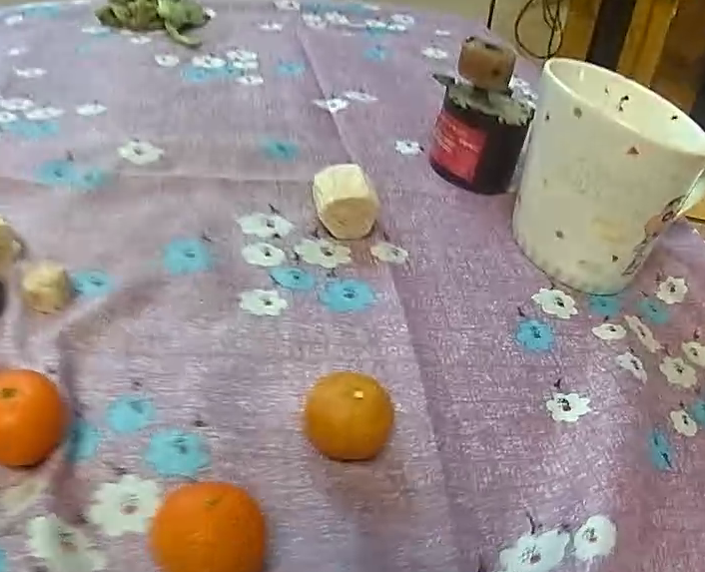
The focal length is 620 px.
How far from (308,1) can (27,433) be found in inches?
25.05

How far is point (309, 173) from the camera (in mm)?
367

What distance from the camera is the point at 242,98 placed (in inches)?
17.30

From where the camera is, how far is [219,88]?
45.0 cm

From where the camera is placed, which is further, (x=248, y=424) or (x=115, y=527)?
(x=248, y=424)

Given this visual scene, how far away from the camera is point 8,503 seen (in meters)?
0.176

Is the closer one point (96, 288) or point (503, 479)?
point (503, 479)

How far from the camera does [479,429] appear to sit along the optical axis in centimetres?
24.3

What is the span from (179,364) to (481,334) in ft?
0.458

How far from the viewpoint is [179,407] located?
22.1cm

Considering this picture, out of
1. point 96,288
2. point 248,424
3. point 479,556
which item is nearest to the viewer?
point 479,556

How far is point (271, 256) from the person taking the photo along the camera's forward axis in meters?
0.301

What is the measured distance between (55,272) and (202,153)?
0.475 feet

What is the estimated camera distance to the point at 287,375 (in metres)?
0.245

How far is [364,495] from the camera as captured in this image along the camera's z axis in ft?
0.685

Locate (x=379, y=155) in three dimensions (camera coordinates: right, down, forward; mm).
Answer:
(20, -86, 401)

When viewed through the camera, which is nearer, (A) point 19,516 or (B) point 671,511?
(A) point 19,516

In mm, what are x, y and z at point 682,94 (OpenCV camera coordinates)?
(757, -449, 1192)

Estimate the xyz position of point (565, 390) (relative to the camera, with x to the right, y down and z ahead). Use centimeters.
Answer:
(10.0, 4.3, 26.9)

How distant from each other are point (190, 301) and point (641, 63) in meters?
1.308

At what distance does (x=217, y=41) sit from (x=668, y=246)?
16.33 inches

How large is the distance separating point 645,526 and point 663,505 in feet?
0.058

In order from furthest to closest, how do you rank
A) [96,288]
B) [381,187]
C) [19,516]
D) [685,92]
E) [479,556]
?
[685,92]
[381,187]
[96,288]
[479,556]
[19,516]
